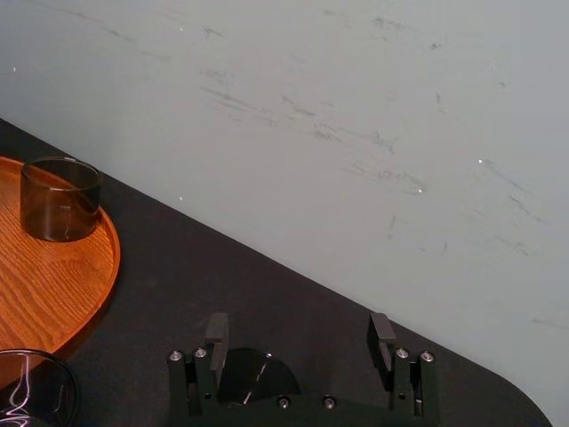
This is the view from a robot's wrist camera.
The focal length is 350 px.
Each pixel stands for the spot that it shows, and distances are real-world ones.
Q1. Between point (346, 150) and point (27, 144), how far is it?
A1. ~431 mm

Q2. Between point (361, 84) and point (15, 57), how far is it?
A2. ~471 mm

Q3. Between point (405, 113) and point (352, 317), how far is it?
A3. ~230 mm

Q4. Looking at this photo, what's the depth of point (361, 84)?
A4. ~359 mm

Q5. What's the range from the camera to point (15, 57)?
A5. ~477 mm

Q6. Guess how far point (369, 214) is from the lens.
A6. ~404 mm

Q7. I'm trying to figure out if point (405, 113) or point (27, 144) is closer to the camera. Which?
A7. Point (405, 113)

